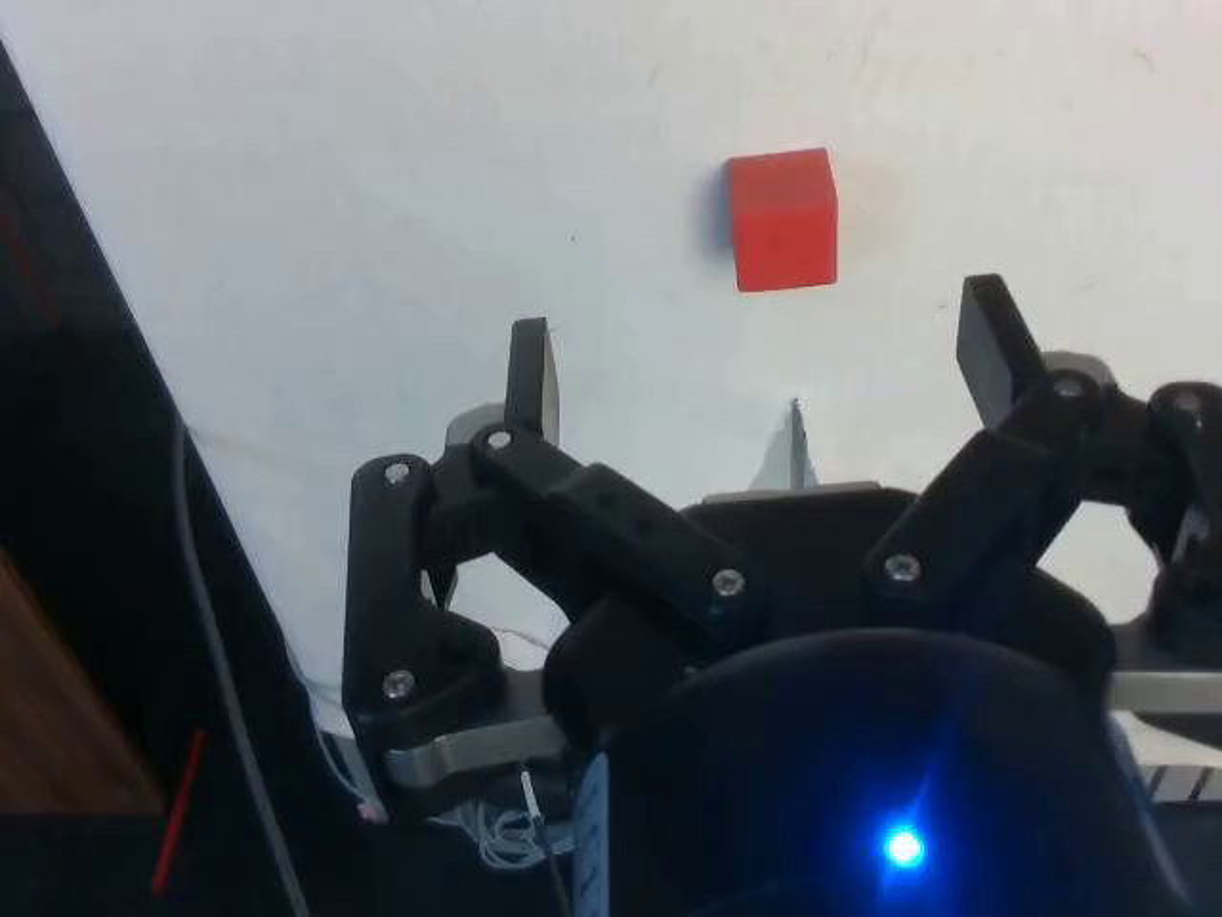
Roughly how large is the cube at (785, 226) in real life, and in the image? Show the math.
True size ≈ 6.5 cm
Opposite edges: (778, 154), (791, 287)
Apparent size = sqrt((791 - 778)^2 + (287 - 154)^2) = 134 px
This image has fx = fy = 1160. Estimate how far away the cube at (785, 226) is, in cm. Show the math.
Depth = focal length * true size / apparent size = 1160 * 6.5 / 134 = 56.3 cm
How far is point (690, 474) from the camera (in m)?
0.743
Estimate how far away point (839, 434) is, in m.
0.716
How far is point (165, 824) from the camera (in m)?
1.139
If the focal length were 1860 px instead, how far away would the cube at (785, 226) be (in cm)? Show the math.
Depth = focal length * true size / apparent size = 1860 * 6.5 / 134 = 90.2 cm
